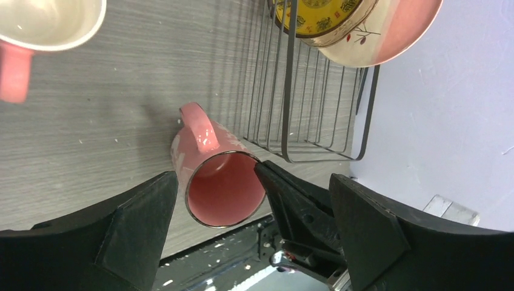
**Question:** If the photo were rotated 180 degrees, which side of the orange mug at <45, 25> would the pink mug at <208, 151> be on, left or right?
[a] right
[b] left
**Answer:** [b] left

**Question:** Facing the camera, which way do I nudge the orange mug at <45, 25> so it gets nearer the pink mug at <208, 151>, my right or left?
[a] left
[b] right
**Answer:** [a] left

